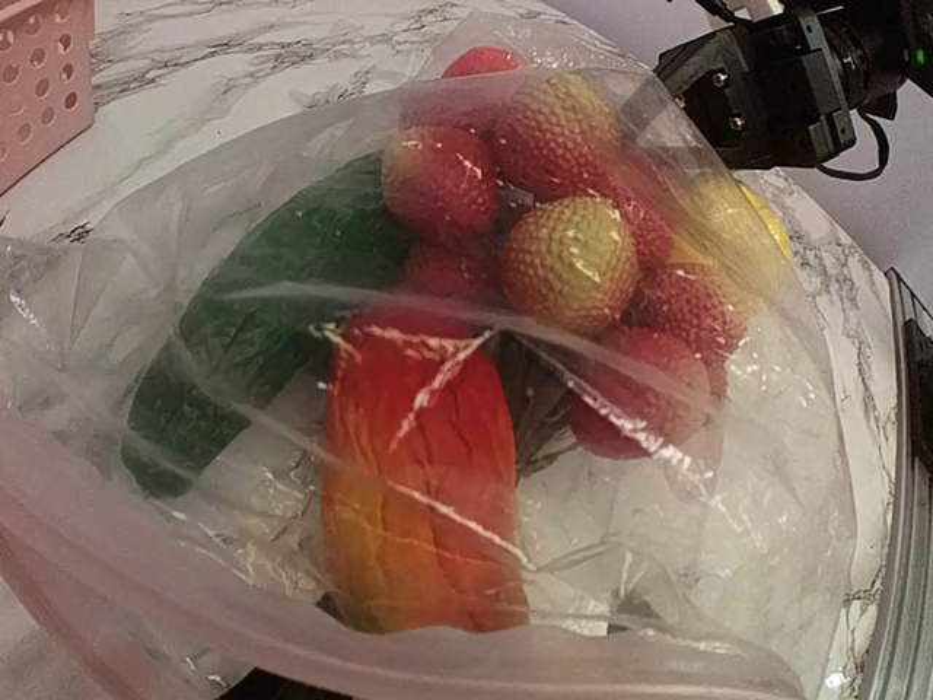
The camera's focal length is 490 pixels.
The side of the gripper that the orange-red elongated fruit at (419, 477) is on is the left.
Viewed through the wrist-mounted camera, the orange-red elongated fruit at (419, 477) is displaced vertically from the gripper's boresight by 0.8 inches up.
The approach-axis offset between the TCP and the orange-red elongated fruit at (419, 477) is 0.8 inches.
